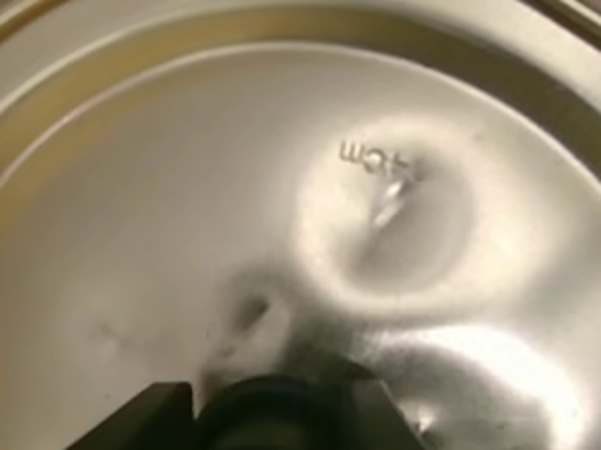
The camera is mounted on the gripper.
| the spot at pixel (294, 440) z-depth | 0.116 meters. |
| the spot at pixel (432, 356) distance from viewpoint | 0.134 meters. |
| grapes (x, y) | Not in the image. |
